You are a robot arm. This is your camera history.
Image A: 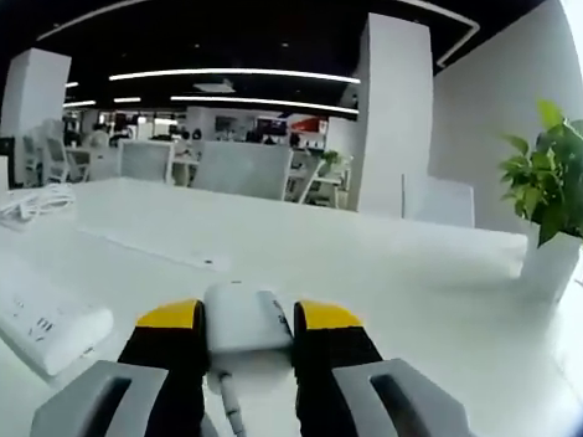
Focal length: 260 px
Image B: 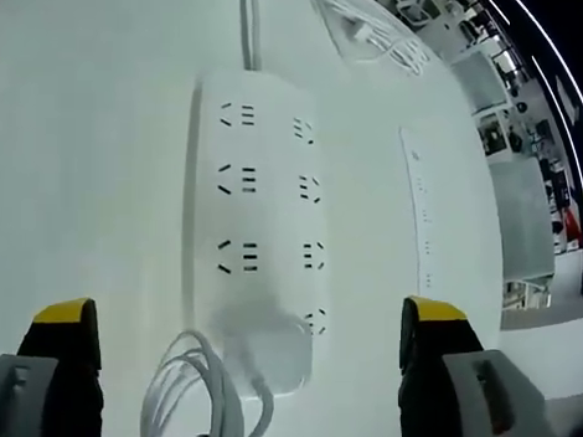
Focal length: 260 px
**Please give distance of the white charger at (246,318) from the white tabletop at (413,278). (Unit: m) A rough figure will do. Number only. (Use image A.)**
0.4

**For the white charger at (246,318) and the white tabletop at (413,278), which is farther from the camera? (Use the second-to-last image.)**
white tabletop

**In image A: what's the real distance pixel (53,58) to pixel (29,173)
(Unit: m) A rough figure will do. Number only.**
2.0

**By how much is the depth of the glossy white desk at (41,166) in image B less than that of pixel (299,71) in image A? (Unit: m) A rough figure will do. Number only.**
3.6

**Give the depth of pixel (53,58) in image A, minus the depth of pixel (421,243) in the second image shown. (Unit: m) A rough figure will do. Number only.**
2.0

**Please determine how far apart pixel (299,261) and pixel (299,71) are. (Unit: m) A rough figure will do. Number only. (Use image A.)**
4.0

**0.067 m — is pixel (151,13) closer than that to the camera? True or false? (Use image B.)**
False

